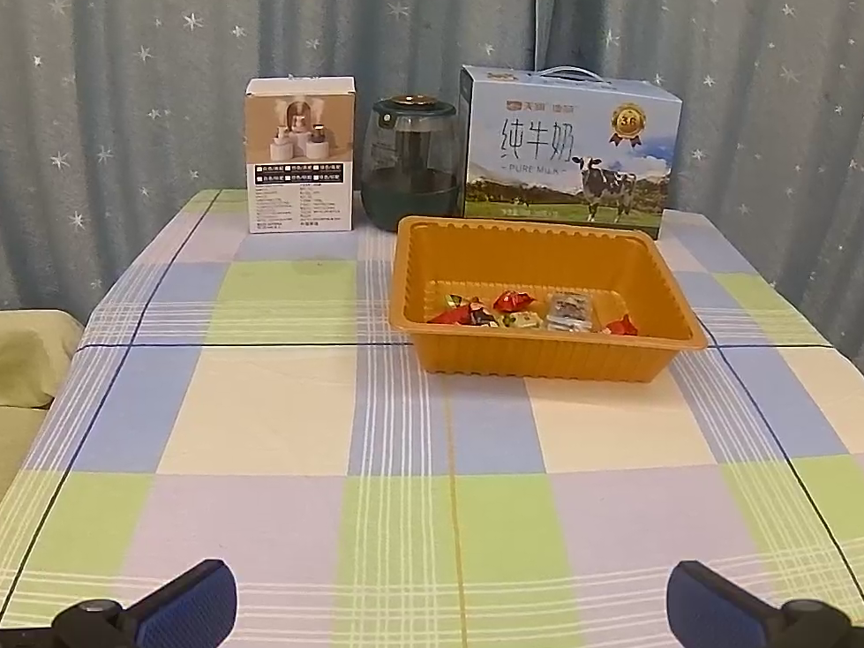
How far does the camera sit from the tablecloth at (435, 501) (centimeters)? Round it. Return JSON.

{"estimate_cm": 46}

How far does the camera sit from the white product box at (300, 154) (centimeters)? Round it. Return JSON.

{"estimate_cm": 75}

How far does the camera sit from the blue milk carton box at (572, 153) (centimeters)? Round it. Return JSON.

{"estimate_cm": 78}

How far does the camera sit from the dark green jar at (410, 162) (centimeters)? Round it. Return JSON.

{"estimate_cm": 77}

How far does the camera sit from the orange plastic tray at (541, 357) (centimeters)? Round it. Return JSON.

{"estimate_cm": 56}

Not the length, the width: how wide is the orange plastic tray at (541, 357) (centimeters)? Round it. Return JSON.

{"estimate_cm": 27}

